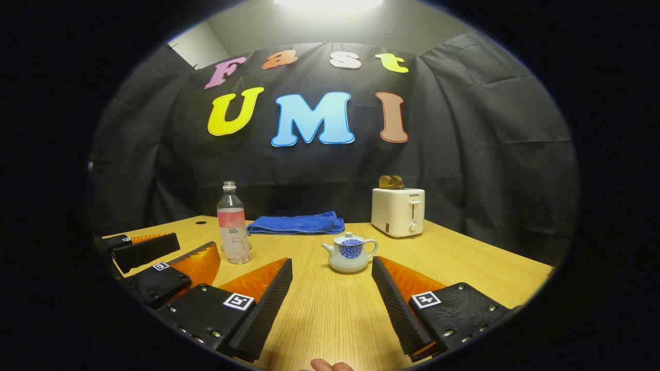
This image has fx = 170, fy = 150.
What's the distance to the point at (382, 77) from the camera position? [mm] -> 640 millimeters.
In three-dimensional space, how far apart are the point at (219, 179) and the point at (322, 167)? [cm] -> roughly 47.8 centimeters
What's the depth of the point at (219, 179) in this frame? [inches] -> Around 24.7 inches.
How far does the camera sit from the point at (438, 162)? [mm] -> The camera is 629 millimeters from the point at (438, 162).
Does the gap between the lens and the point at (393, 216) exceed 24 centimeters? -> yes
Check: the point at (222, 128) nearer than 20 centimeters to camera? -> no
